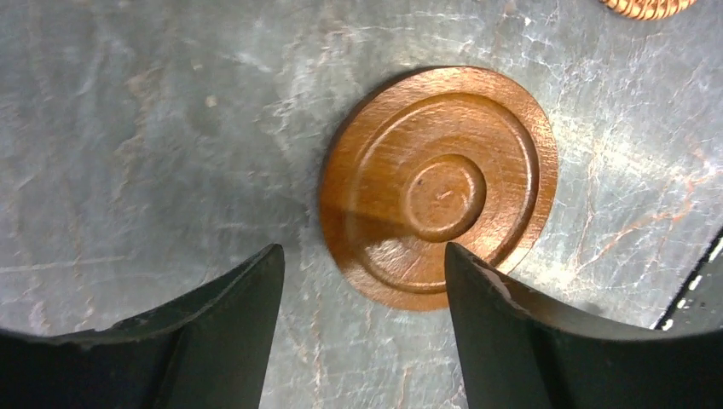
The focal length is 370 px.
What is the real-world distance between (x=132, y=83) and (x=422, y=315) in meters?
0.16

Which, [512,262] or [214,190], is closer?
[214,190]

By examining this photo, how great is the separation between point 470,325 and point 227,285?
7.2 cm

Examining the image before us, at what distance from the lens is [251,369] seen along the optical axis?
0.356ft

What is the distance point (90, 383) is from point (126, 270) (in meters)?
0.11

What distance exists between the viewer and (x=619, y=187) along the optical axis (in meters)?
0.20

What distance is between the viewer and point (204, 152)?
134mm

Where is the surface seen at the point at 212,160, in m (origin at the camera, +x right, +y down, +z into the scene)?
(-0.057, -0.017, 0.136)

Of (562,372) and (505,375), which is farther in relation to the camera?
(505,375)

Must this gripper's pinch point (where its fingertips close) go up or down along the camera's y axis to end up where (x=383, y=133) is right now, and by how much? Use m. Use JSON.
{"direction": "up", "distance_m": 0.047}

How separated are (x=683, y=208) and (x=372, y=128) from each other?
0.662 feet

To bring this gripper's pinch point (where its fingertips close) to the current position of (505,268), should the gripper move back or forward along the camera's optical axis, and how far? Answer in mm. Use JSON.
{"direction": "forward", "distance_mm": 32}

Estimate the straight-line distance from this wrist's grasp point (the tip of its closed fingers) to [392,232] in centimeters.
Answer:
1.8

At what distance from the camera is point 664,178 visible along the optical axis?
203mm

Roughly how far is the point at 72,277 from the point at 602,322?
0.17 metres

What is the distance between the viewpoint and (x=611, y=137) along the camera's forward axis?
183 mm

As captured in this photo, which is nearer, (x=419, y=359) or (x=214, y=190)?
(x=214, y=190)

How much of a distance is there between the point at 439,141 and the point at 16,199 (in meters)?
0.15

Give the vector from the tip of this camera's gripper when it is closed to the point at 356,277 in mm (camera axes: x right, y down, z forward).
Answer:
(-3, 13, 14)

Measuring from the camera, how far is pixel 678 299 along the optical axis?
0.804 ft

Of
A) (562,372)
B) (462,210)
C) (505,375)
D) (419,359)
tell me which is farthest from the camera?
(419,359)

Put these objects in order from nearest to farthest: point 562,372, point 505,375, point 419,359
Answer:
point 562,372 → point 505,375 → point 419,359

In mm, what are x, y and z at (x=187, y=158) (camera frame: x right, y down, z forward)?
(-66, -17, 134)

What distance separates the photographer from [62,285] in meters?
0.14

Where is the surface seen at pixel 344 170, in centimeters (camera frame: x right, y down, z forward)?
(-0.9, -1.4, 14.5)

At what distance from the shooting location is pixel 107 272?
0.14 metres

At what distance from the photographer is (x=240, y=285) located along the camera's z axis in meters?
0.10
